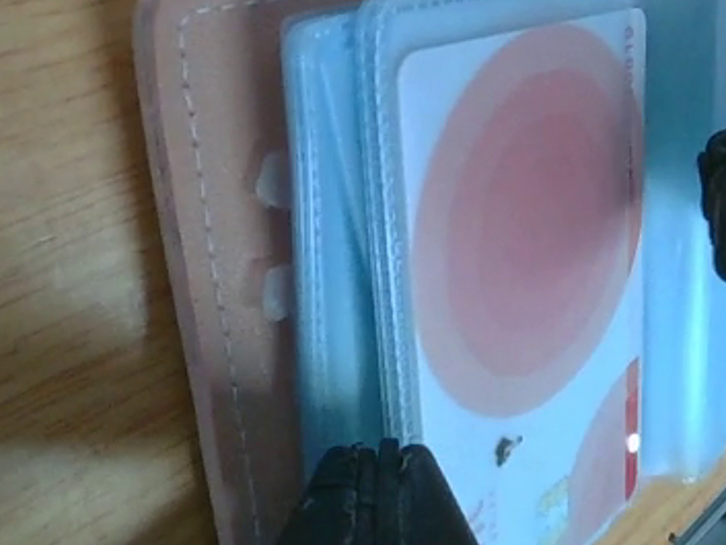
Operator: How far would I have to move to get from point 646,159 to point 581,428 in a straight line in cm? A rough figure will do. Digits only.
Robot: 4
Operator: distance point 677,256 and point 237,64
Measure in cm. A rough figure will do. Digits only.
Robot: 9
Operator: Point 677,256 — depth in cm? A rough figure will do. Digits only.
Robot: 13
